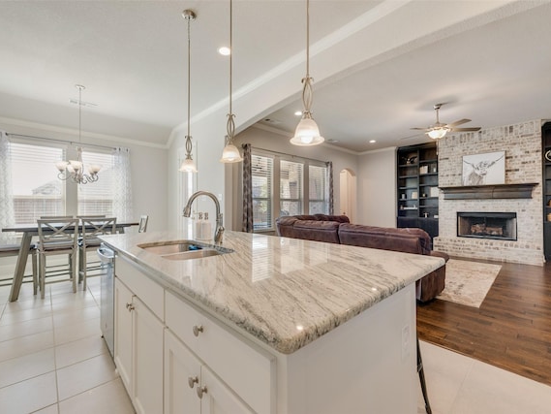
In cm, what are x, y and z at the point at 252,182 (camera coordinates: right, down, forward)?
(-49, -51, 526)

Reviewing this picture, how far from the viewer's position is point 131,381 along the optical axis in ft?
4.70

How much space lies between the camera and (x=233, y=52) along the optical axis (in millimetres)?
2939

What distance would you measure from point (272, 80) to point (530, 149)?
225 inches

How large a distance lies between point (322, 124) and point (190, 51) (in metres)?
3.24

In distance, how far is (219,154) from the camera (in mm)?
4424

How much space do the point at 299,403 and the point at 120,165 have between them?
6.15 meters

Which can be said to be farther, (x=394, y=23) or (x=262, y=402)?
(x=394, y=23)

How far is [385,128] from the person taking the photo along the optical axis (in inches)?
227

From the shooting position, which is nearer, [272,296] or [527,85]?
[272,296]

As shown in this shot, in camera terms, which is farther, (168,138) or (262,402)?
(168,138)

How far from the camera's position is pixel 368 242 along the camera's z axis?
10.6 ft

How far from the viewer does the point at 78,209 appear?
502cm

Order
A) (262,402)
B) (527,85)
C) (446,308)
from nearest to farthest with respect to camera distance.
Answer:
(262,402) → (446,308) → (527,85)

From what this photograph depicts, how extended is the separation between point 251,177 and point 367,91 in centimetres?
251

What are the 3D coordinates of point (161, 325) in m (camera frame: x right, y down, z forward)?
(-0.51, 0.53, 1.11)

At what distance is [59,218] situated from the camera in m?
3.53

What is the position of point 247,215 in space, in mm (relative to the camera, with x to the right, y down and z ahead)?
(-558, 171, 4914)

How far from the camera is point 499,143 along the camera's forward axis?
5732 millimetres

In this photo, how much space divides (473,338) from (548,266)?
4.32 meters

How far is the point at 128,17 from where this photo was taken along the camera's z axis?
7.84 ft

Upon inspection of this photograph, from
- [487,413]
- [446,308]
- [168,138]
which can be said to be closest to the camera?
[487,413]

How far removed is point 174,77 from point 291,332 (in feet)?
12.7
